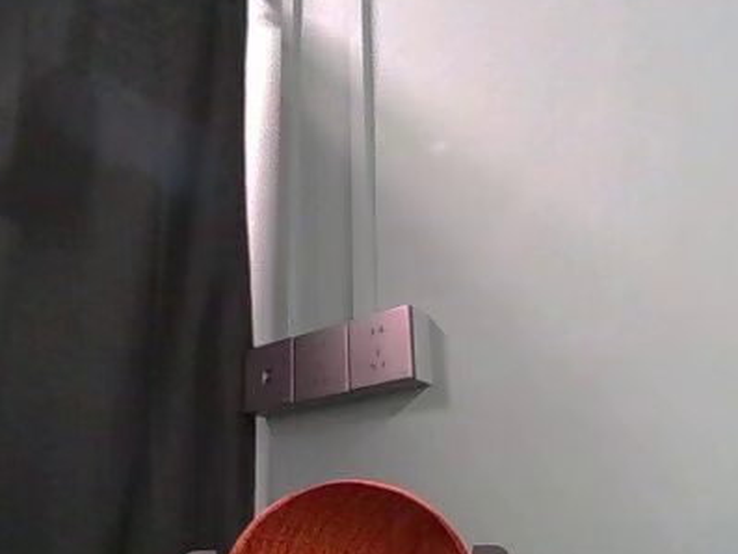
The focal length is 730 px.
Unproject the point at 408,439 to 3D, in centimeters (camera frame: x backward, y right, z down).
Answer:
(-82.7, 4.3, 18.4)

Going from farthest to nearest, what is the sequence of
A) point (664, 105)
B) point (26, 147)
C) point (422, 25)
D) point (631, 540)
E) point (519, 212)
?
1. point (422, 25)
2. point (26, 147)
3. point (519, 212)
4. point (664, 105)
5. point (631, 540)

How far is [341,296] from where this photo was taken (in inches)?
37.35

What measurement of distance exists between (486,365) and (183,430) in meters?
0.388

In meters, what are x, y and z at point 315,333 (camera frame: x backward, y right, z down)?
(-0.903, -0.068, 0.071)

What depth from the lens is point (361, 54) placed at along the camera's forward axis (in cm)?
106.7

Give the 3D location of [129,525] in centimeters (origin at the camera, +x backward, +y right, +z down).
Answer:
(-83.2, -28.4, 29.5)

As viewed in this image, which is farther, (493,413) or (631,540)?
(493,413)

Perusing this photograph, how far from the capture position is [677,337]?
0.690m

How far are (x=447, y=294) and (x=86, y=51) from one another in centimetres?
60.5

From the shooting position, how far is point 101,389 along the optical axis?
865mm

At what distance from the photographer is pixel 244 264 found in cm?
103.8

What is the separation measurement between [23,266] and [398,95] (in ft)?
1.743

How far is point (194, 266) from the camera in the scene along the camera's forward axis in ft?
3.264

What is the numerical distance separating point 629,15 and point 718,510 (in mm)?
510

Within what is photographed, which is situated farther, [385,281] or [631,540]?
[385,281]

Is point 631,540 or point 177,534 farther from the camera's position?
point 177,534

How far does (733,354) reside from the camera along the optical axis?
2.158ft

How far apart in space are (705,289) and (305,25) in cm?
75.3

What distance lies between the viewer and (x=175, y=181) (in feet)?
3.363

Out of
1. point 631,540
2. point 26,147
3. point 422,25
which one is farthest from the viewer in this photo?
point 422,25

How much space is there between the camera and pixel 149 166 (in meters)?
1.005

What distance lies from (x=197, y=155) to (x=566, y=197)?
0.536 meters
